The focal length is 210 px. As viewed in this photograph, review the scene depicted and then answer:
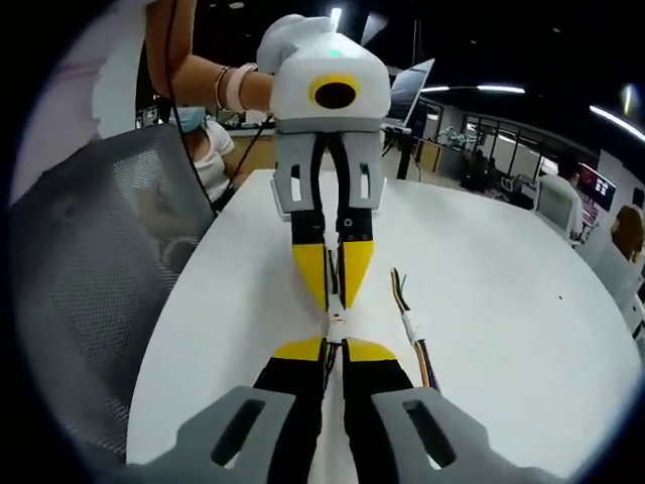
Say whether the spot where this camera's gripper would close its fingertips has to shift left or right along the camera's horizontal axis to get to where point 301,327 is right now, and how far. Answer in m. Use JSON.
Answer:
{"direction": "left", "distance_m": 0.035}

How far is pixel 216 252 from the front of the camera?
23.9 centimetres

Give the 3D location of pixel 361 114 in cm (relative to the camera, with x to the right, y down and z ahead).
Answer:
(2.0, -8.3, 11.7)

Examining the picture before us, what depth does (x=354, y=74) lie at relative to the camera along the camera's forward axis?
0.284 ft

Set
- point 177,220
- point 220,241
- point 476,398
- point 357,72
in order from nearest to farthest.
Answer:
point 357,72
point 476,398
point 177,220
point 220,241

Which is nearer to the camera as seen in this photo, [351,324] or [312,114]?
[312,114]

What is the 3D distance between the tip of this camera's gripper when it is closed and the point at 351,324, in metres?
0.055

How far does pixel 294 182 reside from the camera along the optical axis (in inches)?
5.86

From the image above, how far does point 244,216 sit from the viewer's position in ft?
1.047

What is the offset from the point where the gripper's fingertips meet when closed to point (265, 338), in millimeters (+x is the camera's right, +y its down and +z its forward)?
(-64, 22, 30)

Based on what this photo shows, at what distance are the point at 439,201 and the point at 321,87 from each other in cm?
49.2

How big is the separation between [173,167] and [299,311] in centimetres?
24.9

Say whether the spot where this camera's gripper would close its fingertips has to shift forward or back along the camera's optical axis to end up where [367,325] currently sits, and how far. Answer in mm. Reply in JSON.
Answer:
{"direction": "forward", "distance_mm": 52}

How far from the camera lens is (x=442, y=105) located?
174.05 inches

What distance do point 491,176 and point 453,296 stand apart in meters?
5.324

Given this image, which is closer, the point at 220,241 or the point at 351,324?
the point at 351,324

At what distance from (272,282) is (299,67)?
190mm

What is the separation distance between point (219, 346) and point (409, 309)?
0.579ft

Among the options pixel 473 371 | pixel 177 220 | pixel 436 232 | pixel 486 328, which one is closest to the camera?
pixel 473 371

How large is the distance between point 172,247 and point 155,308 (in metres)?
0.078

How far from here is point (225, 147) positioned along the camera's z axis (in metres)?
0.696

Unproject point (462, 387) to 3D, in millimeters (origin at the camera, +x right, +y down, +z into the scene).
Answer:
(112, 121, 124)

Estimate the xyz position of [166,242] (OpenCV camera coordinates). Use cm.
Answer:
(-19.1, -0.2, 19.7)

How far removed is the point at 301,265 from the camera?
14.2cm

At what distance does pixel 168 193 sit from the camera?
0.209m

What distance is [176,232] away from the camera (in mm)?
217

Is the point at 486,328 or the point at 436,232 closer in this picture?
the point at 486,328
